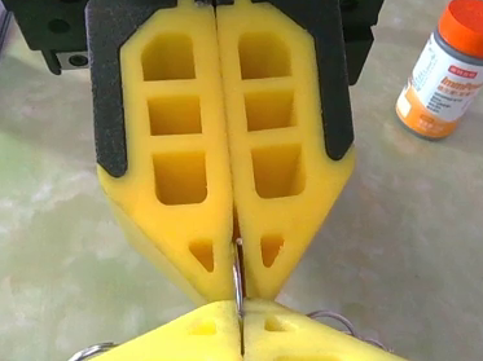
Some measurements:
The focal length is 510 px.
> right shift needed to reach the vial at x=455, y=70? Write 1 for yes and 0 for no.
1
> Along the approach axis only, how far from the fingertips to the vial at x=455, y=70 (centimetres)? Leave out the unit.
28.7
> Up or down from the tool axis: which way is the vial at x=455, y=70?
down
